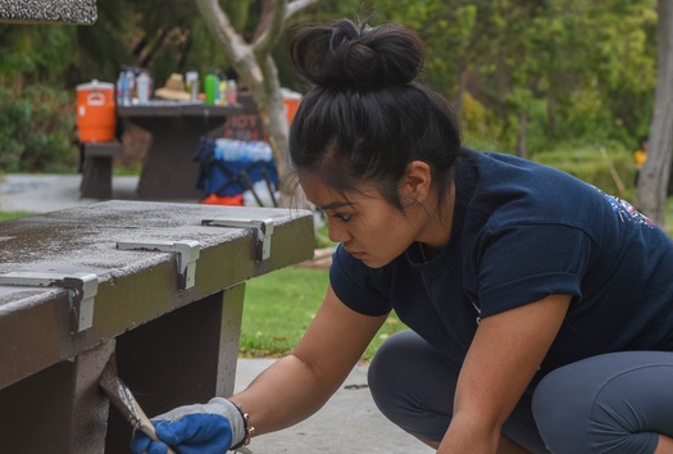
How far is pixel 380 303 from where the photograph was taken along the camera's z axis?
2777mm

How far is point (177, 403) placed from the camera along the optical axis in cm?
316

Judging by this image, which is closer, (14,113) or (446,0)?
(14,113)

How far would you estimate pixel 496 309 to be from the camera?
7.75 ft

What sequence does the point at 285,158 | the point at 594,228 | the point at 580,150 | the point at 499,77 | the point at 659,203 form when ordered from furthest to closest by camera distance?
1. the point at 580,150
2. the point at 499,77
3. the point at 659,203
4. the point at 285,158
5. the point at 594,228

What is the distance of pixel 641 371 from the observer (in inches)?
99.1

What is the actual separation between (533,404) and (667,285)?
0.36 meters

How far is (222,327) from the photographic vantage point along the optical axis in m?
3.17

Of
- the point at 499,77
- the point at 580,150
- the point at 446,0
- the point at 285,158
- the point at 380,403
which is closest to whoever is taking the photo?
the point at 380,403

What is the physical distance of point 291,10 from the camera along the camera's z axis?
1031 centimetres

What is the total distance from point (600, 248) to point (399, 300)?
16.4 inches

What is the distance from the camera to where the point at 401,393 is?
291 cm

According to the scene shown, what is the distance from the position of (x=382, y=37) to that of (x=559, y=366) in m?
0.72

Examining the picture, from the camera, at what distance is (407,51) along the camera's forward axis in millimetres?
2415

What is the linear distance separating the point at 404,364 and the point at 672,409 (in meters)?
0.62

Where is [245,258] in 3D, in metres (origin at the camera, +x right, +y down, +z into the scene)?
(-0.20, 0.07, 3.02)

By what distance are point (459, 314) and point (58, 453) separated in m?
0.77

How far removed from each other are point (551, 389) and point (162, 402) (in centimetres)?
102

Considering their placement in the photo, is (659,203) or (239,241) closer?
(239,241)

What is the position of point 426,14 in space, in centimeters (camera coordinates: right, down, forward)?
(137, -324, 2189)

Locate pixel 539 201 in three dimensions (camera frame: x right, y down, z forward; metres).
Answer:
(0.34, -0.04, 2.42)

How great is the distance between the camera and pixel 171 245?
260 centimetres

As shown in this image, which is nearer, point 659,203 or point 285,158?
point 285,158
